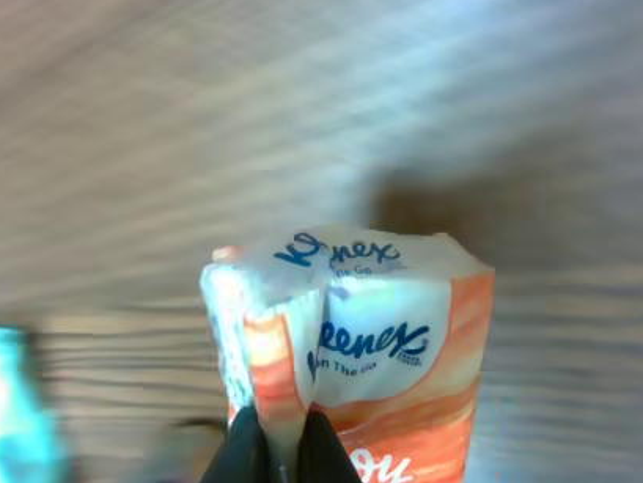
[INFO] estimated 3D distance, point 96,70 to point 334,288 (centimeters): 14
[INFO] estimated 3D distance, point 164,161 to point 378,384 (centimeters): 12
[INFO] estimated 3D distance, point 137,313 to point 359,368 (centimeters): 13
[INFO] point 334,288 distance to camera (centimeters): 9
